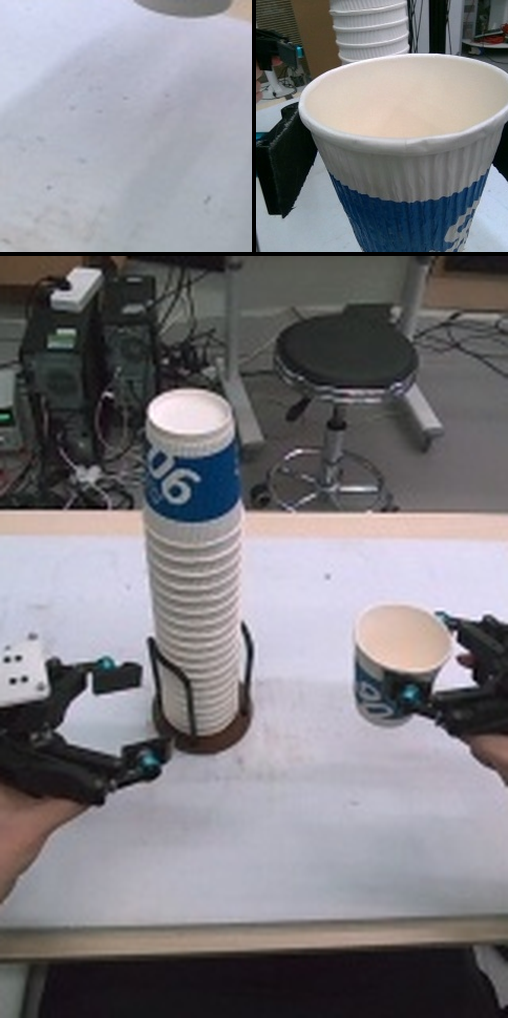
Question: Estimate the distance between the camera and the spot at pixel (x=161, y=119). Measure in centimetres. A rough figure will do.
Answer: 41 centimetres

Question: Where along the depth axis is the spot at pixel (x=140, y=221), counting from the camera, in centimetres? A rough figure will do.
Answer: 32 centimetres

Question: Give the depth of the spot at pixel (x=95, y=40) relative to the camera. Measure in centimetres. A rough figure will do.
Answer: 49 centimetres

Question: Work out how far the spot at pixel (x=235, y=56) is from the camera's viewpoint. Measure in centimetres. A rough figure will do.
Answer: 50 centimetres

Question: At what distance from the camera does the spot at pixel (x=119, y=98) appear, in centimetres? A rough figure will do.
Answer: 43 centimetres

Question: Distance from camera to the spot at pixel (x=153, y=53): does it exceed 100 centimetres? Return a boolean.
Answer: False

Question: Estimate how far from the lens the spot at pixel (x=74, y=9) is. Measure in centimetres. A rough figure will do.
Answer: 54 centimetres

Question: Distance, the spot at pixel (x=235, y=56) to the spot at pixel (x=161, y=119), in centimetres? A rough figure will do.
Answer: 13 centimetres

